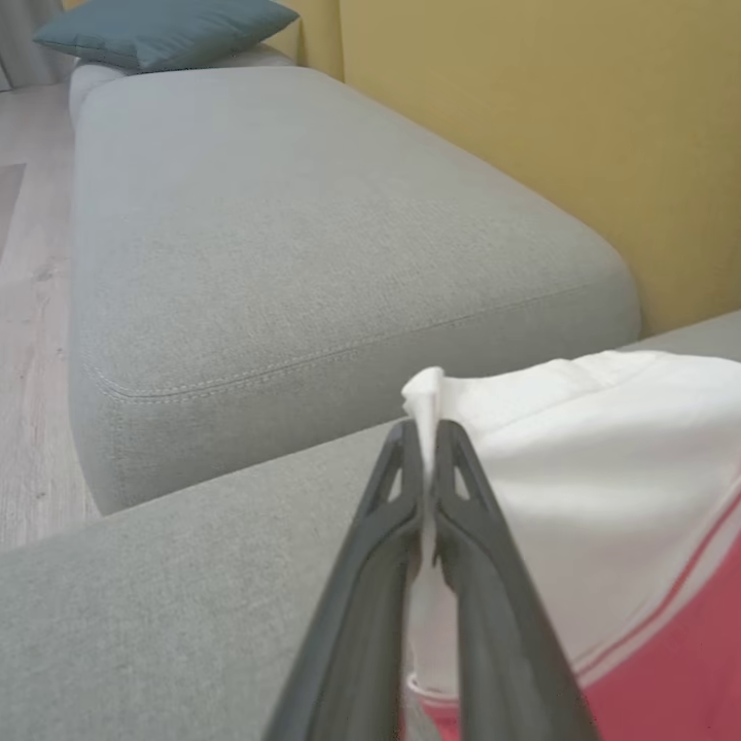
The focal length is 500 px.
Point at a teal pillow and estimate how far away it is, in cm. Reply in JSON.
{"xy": [168, 32], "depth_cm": 110.7}
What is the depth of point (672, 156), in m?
0.52
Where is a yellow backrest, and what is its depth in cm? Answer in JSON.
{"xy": [672, 135], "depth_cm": 50.8}
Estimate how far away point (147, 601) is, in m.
0.21
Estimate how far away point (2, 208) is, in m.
1.38
